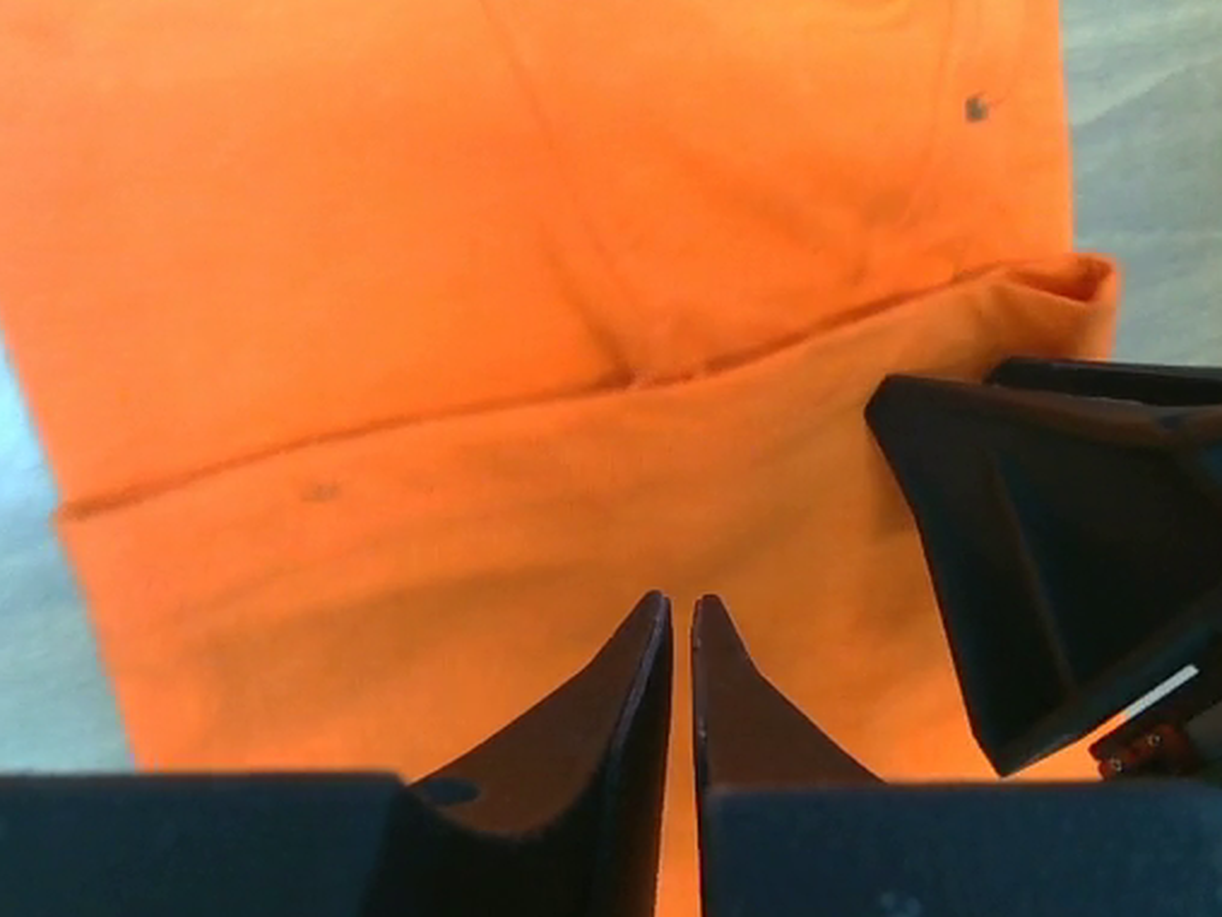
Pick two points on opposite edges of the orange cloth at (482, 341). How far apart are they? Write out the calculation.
Actual size ≈ 21.0 cm
Endpoints: (8, 341), (1107, 341)
Apparent size = 1107 − 8 = 1099 px
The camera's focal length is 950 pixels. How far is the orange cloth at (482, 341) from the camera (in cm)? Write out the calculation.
Distance from the camera = focal length × actual size ÷ apparent size = 950 × 21.0 ÷ 1099 = 18.2 cm
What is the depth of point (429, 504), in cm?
17.4
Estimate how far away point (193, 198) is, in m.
0.16
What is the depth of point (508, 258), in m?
0.17
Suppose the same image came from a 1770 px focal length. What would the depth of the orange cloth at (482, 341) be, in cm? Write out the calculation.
Distance from the camera = focal length × actual size ÷ apparent size = 1770 × 21.0 ÷ 1099 = 33.8 cm
